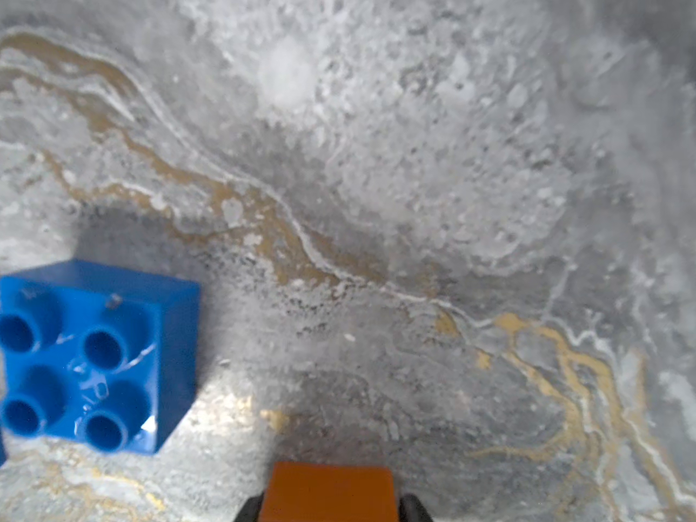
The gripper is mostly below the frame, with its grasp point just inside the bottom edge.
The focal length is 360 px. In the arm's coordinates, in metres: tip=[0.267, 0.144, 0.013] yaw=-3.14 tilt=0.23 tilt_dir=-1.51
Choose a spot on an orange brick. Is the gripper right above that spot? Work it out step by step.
Orange brick: pixel (327, 520)
Where the gripper would land: (338, 519)
Gap right in the picture ≈ -0.002 m
Gap up in the picture ≈ 0.010 m
Picture right, in the arm's axes = (cos(yaw), sin(yaw)) = (cos(-3.14), sin(-3.14)) = (-1.000, -0.002)
Picture up, in the arm's axes = (-sin(yaw), cos(yaw)) = (0.002, -1.000)
Move = gap right * picture right + gap up * picture up = -0.002 * (-1.000, -0.002) + 0.010 * (0.002, -1.000) = (0.002, -0.010) m
Target = tip + move = (0.267, 0.144) + (0.002, -0.010) = (0.269, 0.134) m
Distance to move = sqrt(0.002^2 + (-0.010)^2) = 0.010 m
Lined up (within 0.02 m)? 0.010 < 0.02, so yes
